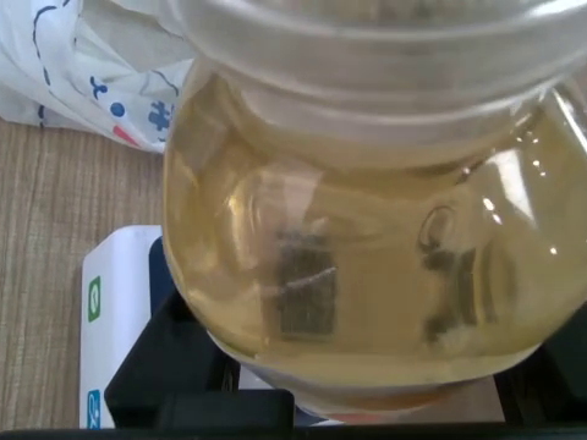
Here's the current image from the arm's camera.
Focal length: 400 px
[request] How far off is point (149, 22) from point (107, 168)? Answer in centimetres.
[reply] Approximately 11.1 centimetres.
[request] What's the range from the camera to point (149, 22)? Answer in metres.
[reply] Approximately 0.270 metres.
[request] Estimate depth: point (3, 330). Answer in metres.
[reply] Approximately 0.177 metres.
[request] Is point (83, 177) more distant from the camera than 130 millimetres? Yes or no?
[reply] Yes.
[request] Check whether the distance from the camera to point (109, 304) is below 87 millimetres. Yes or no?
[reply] No.
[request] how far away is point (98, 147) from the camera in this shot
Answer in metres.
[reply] Approximately 0.228 metres.
